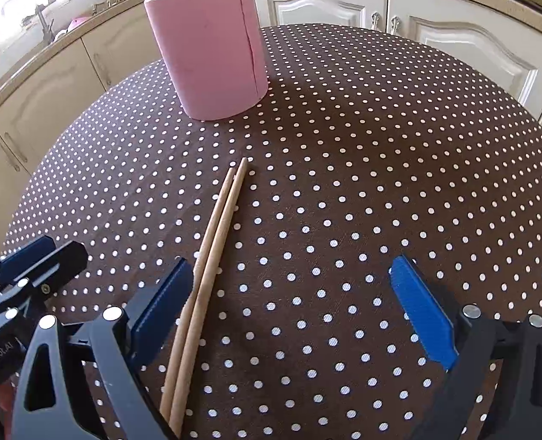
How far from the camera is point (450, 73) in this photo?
0.196 metres

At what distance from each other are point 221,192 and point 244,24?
0.119 m

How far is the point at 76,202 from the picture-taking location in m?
0.180

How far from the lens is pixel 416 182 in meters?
0.140

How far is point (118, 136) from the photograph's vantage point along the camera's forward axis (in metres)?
0.218

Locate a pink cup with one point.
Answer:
[210, 51]

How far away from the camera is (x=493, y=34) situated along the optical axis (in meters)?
0.264

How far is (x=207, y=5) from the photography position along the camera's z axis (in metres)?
0.121

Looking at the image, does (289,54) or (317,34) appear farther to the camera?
(317,34)

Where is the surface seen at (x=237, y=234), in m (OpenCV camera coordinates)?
(-0.018, 0.008, 0.143)

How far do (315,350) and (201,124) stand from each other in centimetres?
18.2

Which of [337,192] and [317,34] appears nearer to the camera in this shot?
[337,192]

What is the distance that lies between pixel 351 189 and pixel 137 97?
0.259 m

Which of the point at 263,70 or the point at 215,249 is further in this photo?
the point at 263,70

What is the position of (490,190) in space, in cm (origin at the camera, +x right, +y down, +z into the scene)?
(14.1, -1.4, 12.6)

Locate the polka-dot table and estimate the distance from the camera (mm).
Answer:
(376, 179), 146 mm

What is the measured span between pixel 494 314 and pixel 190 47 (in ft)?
0.803

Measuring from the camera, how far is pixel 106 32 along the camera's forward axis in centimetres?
60.3

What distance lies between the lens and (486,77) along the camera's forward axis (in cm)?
18.8
